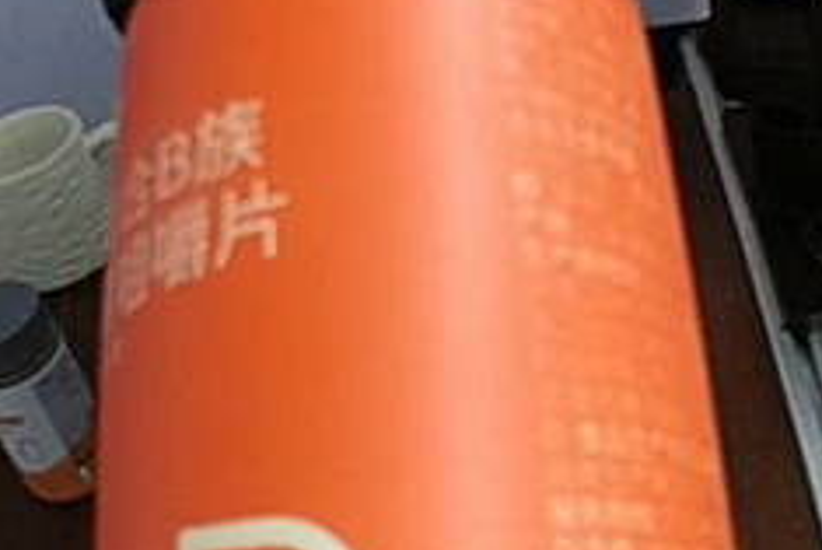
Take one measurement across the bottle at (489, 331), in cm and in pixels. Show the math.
Real size ≈ 4.6 cm
Edges: (106, 331), (697, 331)
Size in the image = 697 − 106 = 591 px
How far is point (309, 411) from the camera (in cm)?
7.5
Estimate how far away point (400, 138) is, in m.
0.084
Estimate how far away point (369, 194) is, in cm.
8.2
